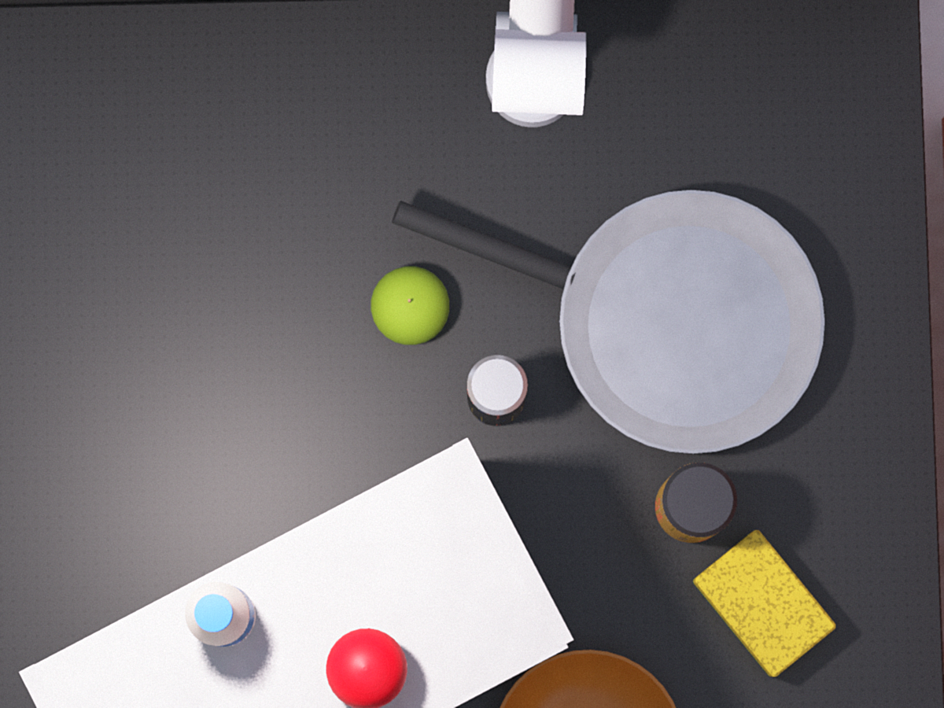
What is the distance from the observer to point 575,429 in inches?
118.94

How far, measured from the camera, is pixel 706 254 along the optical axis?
3.033 metres

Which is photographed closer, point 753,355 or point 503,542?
point 503,542

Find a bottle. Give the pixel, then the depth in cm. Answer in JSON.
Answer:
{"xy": [219, 614], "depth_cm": 260.0}

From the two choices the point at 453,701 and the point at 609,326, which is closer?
the point at 453,701

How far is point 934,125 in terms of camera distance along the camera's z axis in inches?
152.23

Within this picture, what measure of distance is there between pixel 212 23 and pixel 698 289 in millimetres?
513

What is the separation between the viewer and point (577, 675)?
2982 millimetres

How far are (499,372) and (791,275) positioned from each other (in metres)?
0.307

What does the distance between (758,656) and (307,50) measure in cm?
69.5

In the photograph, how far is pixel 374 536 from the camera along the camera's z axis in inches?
107.47

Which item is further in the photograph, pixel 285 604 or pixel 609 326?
pixel 609 326

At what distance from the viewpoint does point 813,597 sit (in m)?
2.969

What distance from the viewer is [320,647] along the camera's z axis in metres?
2.721

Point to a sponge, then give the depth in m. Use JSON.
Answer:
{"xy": [764, 603], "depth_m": 2.967}

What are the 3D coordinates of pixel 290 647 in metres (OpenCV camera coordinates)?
(-0.150, 0.243, 2.721)

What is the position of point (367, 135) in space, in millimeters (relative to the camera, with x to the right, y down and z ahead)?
(-96, -202, 3048)

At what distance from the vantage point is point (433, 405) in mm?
3023

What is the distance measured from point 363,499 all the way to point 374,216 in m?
0.395
